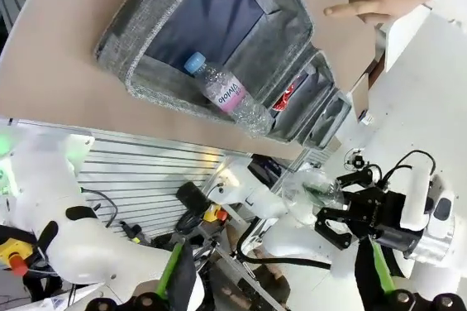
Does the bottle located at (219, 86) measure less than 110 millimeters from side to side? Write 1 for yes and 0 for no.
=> 1
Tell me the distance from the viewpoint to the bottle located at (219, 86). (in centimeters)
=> Maybe 41.8 centimeters.
